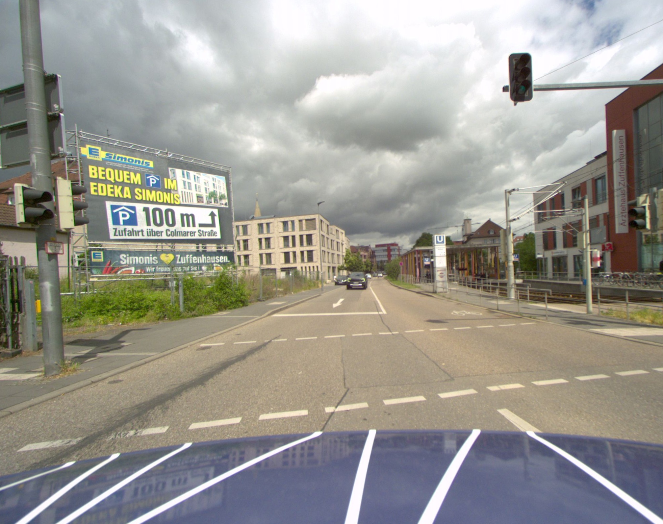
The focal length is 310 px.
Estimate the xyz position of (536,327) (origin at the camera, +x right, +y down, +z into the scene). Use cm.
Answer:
(598, 190, 810)

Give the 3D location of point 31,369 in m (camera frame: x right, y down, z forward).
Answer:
(-5.58, 2.05, 6.59)

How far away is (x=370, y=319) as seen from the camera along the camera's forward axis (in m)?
11.1

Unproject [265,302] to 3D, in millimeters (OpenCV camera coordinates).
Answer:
(-3559, 2336, 18029)

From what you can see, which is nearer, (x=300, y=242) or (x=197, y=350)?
(x=197, y=350)

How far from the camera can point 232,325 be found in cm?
1063

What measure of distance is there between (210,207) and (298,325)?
970 cm

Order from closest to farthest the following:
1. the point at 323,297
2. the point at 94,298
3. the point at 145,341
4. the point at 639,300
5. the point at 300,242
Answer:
the point at 145,341 → the point at 94,298 → the point at 639,300 → the point at 323,297 → the point at 300,242

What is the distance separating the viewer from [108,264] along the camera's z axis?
14.2 m

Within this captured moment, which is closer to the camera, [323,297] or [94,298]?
[94,298]

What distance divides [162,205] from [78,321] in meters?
5.88

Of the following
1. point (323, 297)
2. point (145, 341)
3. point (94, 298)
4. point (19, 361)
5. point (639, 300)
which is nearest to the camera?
point (19, 361)

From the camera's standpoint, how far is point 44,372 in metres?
6.29

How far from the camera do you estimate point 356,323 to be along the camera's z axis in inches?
400

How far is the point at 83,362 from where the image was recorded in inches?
272

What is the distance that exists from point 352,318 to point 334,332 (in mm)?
2527

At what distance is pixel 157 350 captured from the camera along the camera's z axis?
769 cm

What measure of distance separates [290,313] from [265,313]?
1.19 metres

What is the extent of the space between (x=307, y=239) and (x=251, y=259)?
1411 centimetres

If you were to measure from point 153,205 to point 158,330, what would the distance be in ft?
24.1

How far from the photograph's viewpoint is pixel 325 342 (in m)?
7.60

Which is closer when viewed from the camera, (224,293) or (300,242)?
(224,293)

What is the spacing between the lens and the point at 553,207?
36.8 metres
